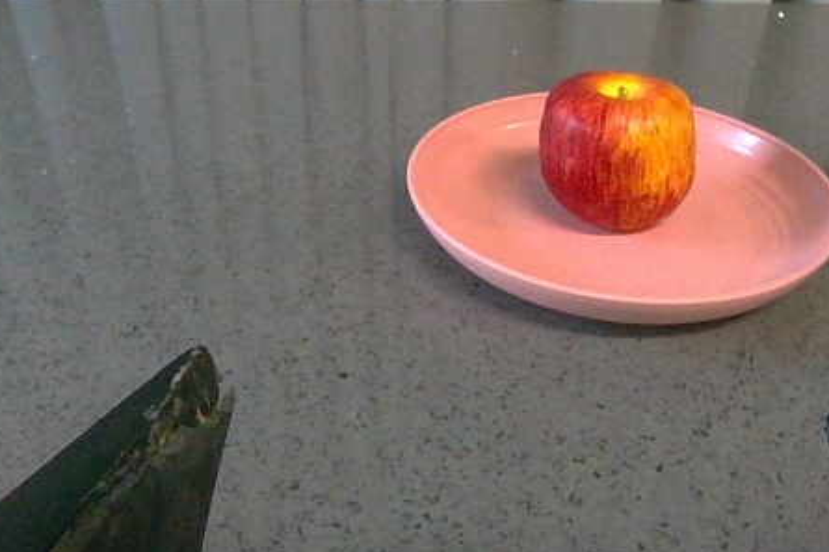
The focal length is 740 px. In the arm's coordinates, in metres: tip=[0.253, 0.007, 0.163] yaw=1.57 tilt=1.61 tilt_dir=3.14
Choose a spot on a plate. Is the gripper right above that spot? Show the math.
Plate: pixel (746, 246)
Spot straight below the gripper: below the picture
Error right in the picture ≈ 0.128 m
Error up in the picture ≈ 0.202 m
Picture right, in the arm's axes = (cos(yaw), sin(yaw)) = (cos(1.57), sin(1.57)) = (0.001, 1.000)
Picture up, in the arm's axes = (-sin(yaw), cos(yaw)) = (-1.000, 0.001)
Move = error right × picture right + error up × picture up = 0.128 × (0.001, 1.000) + 0.202 × (-1.000, 0.001) = (-0.202, 0.128) m
Target = tip + move = (0.253, 0.007) + (-0.202, 0.128) = (0.051, 0.135) m
Distance to move = √((-0.202)² + 0.128²) = 0.239 m
Lined up (within 0.02 m)? 0.239 ≥ 0.02, so no
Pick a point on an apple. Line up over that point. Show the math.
Apple: pixel (619, 147)
Spot straight below the gripper: below the picture
Error right in the picture ≈ 0.064 m
Error up in the picture ≈ 0.198 m
Picture right, in the arm's axes = (cos(yaw), sin(yaw)) = (cos(1.57), sin(1.57)) = (0.001, 1.000)
Picture up, in the arm's axes = (-sin(yaw), cos(yaw)) = (-1.000, 0.001)
Move = error right × picture right + error up × picture up = 0.064 × (0.001, 1.000) + 0.198 × (-1.000, 0.001) = (-0.198, 0.064) m
Target = tip + move = (0.253, 0.007) + (-0.198, 0.064) = (0.055, 0.071) m
Distance to move = √((-0.198)² + 0.064²) = 0.208 m
Lined up before moving (within 0.02 m)? 0.208 ≥ 0.02, so no
